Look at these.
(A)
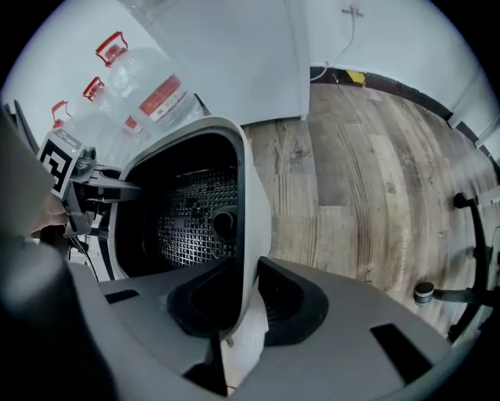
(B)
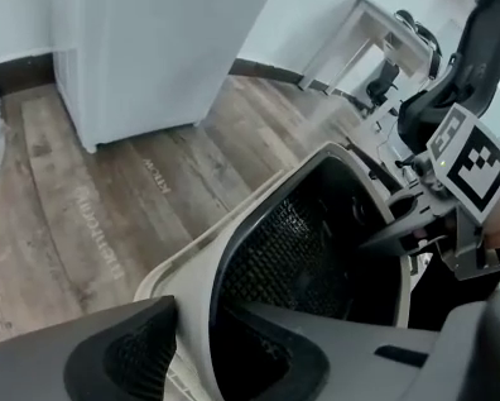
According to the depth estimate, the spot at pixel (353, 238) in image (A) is 22.2 centimetres from the camera.
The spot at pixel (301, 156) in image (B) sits 71.3 centimetres from the camera.
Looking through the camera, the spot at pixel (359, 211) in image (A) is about 22.9 centimetres away.
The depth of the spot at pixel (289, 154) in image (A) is 31.0 centimetres.
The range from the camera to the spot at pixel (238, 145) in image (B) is 51.2 centimetres.
